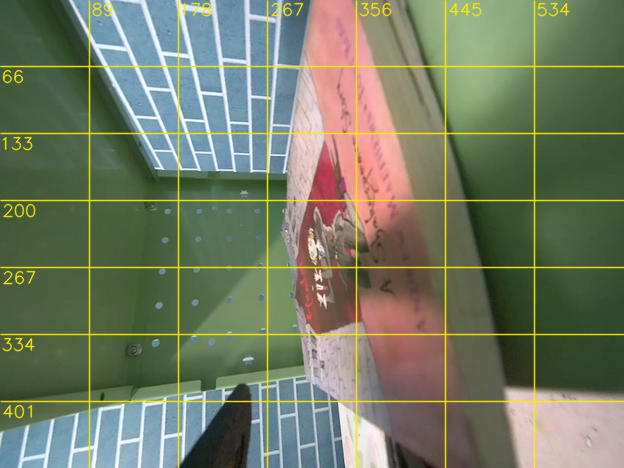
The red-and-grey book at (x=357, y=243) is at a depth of 9.2 centimetres.
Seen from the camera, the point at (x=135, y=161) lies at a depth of 24.6 centimetres.
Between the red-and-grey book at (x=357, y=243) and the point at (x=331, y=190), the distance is 2.8 centimetres.
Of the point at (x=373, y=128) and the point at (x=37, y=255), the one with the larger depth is the point at (x=37, y=255).
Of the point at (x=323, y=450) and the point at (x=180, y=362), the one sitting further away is the point at (x=323, y=450).
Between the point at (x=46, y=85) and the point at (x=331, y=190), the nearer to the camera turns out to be the point at (x=331, y=190).
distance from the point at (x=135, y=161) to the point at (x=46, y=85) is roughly 10.2 centimetres
